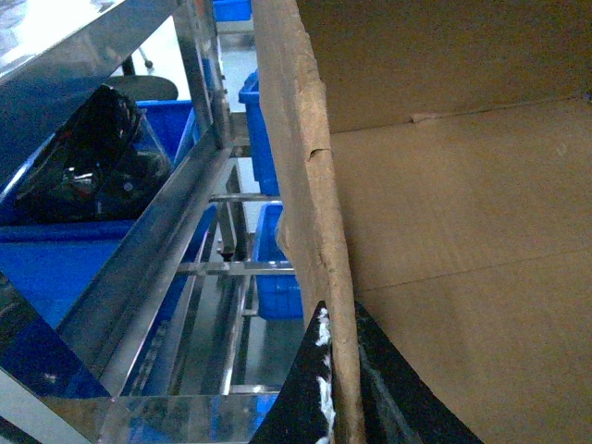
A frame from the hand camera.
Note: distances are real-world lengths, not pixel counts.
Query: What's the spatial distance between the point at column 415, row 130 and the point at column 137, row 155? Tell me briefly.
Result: Roughly 562 millimeters in a straight line.
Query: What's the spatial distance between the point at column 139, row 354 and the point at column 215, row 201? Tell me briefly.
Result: Roughly 374 millimeters in a straight line.
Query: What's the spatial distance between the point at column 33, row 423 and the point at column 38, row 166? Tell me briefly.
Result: Roughly 575 millimeters in a straight line.
